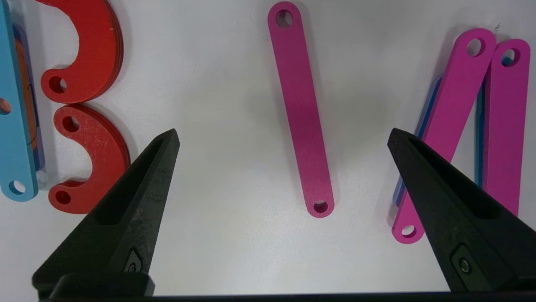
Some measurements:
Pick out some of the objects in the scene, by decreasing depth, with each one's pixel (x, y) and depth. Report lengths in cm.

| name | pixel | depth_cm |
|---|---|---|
| red curved piece | [107, 149] | 16.2 |
| magenta flat bar | [505, 105] | 14.8 |
| red curved piece | [98, 62] | 14.7 |
| magenta flat bar | [464, 75] | 14.4 |

